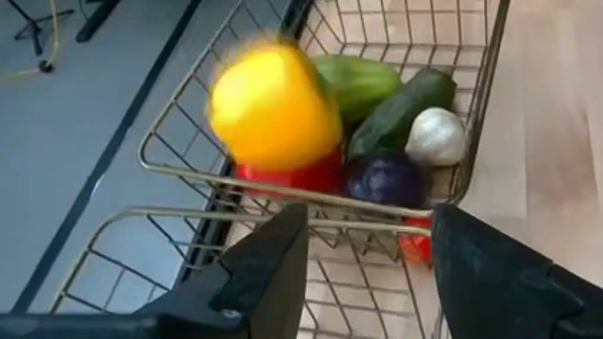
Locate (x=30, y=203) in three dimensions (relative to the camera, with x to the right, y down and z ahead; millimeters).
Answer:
(-1088, 136, 1948)

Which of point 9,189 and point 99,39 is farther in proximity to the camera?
point 99,39

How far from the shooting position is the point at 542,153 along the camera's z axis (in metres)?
0.350

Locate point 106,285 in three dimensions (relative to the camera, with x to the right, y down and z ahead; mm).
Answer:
(-611, 364, 1527)

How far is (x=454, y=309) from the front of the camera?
0.092 metres

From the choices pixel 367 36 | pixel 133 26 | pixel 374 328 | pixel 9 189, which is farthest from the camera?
pixel 133 26

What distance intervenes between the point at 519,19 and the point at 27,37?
3094 millimetres

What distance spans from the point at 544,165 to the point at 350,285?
0.174 m

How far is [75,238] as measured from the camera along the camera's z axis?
5.755ft

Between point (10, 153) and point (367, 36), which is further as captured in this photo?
point (10, 153)

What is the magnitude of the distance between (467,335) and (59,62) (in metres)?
2.851

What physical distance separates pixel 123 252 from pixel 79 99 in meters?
1.000

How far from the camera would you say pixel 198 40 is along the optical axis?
220.6 cm

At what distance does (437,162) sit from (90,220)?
167.3 cm

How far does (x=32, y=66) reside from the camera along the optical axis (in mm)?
2611

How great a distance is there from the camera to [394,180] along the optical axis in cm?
33.5

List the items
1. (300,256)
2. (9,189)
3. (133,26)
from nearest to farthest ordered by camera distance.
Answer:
(300,256) < (9,189) < (133,26)

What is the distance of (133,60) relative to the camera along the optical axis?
2.295 metres

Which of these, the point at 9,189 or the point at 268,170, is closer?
the point at 268,170

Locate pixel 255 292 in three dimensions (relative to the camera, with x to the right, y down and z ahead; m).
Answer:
(-0.006, 0.017, 0.064)

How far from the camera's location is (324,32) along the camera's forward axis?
533mm

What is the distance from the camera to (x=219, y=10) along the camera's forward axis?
229.1 cm

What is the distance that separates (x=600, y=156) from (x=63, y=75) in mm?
2602
